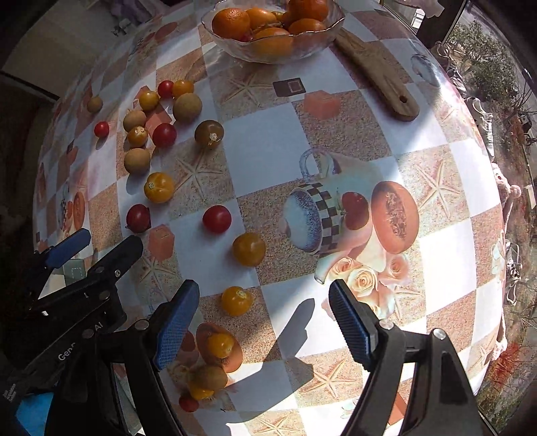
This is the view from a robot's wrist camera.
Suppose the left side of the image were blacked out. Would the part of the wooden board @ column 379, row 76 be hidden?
no
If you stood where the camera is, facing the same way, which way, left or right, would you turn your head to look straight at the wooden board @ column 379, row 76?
right
